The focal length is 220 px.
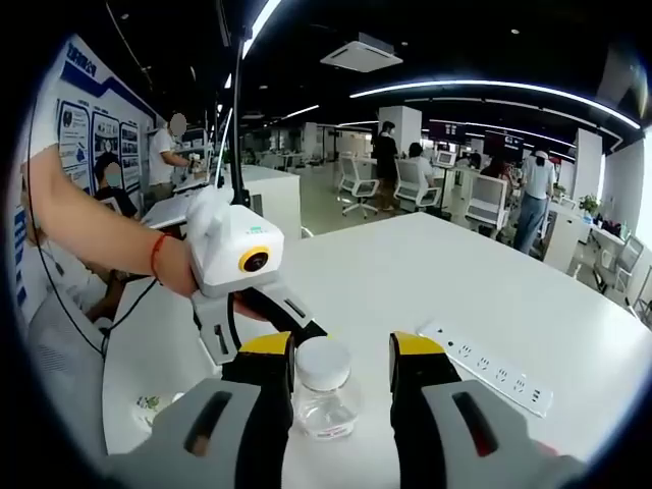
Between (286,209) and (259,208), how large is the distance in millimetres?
277

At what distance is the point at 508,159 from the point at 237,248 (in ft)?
10.780

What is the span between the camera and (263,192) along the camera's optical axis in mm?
1852

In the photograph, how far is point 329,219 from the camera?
3.092 metres

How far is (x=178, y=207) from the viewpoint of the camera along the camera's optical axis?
49.3cm

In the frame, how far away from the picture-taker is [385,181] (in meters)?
3.275

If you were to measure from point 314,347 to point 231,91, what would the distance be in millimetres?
714

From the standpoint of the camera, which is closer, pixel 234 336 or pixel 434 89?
pixel 234 336

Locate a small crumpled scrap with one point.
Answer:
[153, 405]

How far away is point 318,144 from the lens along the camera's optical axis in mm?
5053

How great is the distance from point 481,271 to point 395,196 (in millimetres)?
2533

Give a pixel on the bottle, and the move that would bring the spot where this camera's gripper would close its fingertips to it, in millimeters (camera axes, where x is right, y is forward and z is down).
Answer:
(324, 413), offset (-28, 69, 162)

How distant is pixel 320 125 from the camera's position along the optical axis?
192.92 inches

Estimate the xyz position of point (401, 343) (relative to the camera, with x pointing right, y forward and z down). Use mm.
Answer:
(32, 95, 54)

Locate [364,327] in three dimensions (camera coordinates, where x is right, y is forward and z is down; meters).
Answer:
(0.045, 0.341, 0.155)

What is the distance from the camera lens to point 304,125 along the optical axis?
4.840 m

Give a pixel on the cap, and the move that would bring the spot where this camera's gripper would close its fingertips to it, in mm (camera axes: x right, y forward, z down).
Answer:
(324, 364), offset (-19, -28, 13)

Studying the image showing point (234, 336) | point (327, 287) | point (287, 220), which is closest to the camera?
point (234, 336)

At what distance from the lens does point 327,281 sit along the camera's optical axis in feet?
1.520

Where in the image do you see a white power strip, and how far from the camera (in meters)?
(487, 369), 0.227 meters

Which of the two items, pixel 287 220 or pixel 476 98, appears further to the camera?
pixel 476 98
